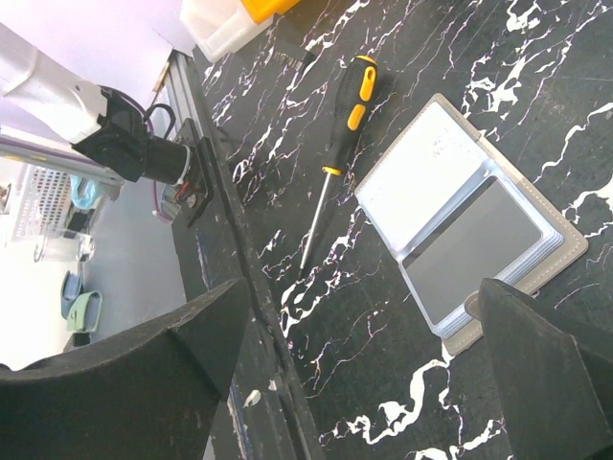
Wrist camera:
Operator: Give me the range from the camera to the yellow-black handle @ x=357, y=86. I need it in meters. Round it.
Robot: 0.35 m
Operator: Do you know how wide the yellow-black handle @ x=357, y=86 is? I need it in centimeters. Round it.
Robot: 3 cm
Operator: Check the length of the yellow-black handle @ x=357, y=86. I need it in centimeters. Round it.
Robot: 10 cm
